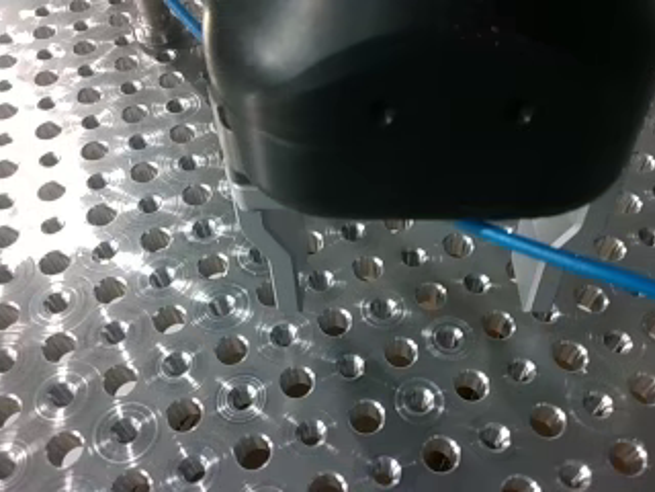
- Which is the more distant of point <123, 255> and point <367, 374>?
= point <123, 255>
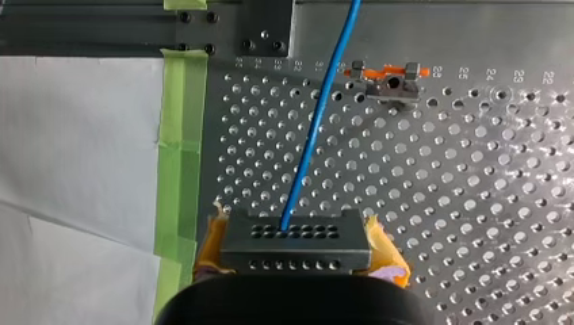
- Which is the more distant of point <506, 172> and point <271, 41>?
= point <271, 41>
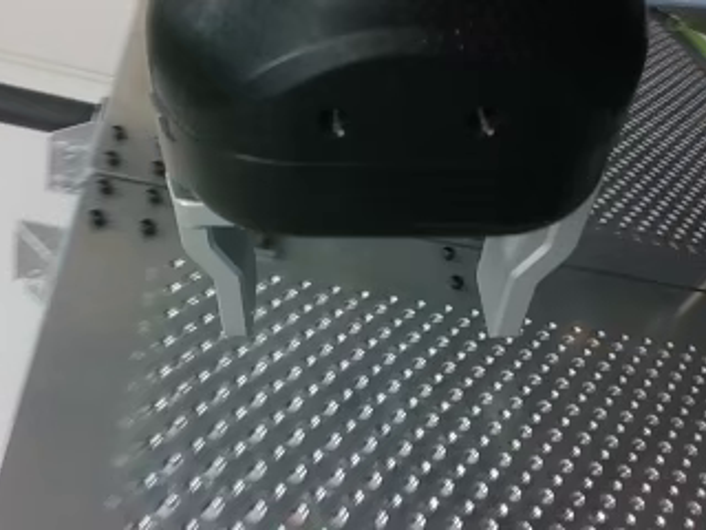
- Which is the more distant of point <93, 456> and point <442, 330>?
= point <442, 330>
